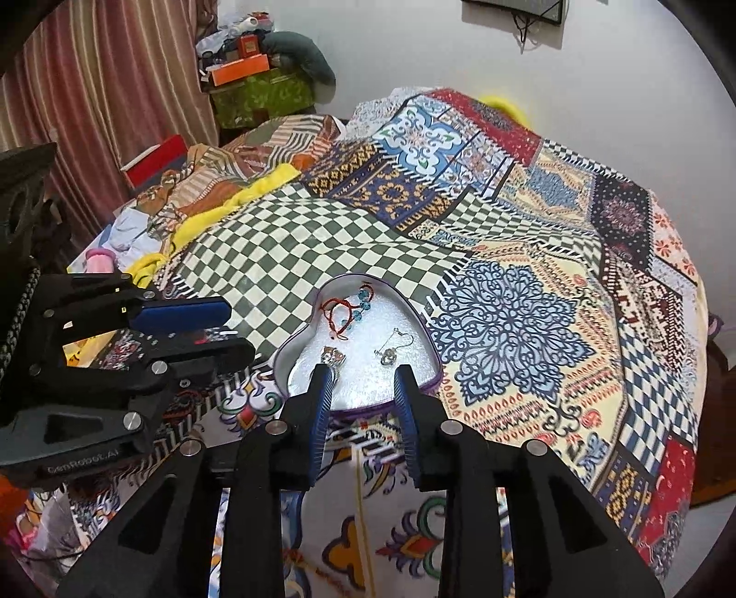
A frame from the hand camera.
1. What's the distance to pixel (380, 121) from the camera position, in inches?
16.3
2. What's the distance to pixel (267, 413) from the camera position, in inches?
7.0
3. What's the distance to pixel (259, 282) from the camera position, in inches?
9.5
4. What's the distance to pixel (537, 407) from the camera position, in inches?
5.5
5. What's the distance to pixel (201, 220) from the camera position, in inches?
14.6
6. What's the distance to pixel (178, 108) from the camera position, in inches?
43.0
